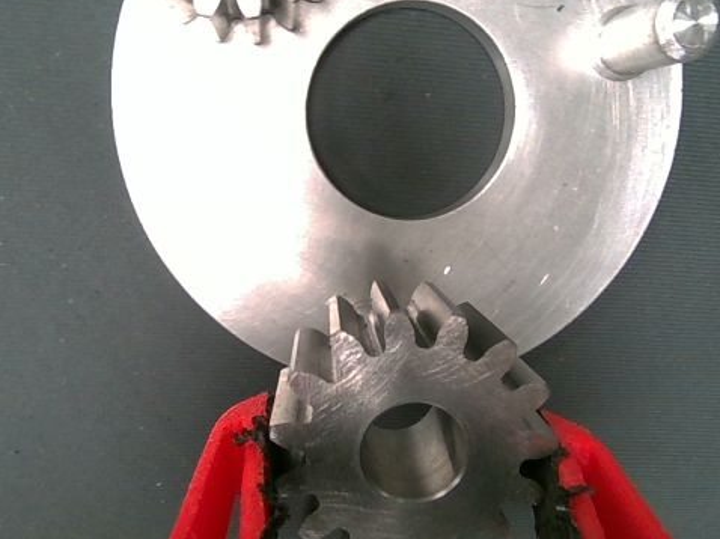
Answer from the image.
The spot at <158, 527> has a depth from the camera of 15.7 cm.
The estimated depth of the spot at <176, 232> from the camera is 13.7 cm.
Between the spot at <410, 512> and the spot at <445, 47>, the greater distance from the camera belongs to the spot at <445, 47>.
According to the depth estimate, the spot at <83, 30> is 13.0 cm from the camera.
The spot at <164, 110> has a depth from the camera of 13.1 cm.
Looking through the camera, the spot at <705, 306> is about 16.9 cm away.
